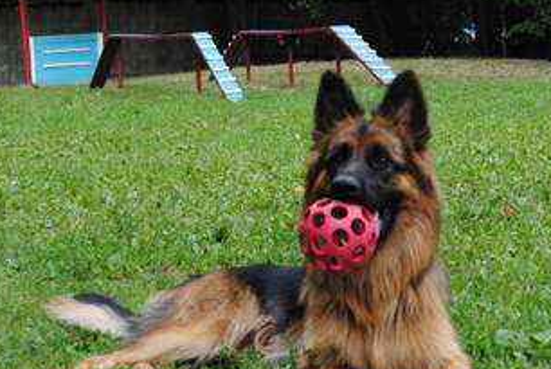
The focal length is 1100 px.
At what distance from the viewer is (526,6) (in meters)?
30.4

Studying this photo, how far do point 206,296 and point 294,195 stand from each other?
410 cm

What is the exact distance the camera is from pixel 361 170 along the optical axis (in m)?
4.33

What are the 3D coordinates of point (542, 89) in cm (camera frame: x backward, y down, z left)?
(-1976, -173, -484)

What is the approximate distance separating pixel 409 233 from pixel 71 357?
1722 millimetres

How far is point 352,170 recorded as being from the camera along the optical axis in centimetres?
431

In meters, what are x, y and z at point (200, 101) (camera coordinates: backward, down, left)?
(-19.75, -1.47, 1.33)

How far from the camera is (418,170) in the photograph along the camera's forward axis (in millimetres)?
4500

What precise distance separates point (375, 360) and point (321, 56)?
105 feet

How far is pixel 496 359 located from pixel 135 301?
228 cm

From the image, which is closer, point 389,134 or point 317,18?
point 389,134

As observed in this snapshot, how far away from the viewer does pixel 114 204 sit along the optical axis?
926cm

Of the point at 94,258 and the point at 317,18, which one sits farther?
the point at 317,18

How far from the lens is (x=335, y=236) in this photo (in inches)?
164

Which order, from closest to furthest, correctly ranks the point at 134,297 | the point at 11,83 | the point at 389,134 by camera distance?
the point at 389,134
the point at 134,297
the point at 11,83

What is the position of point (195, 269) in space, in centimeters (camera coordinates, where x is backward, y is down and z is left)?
(-689, 53, 50)

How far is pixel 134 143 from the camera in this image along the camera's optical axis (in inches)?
540

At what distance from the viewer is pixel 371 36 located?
3523 cm

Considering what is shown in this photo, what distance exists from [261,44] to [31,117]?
58.9ft

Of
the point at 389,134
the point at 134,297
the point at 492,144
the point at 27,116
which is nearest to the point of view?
the point at 389,134

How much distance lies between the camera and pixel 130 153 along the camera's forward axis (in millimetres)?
12628

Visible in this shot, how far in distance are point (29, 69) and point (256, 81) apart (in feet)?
23.4

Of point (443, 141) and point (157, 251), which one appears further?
point (443, 141)
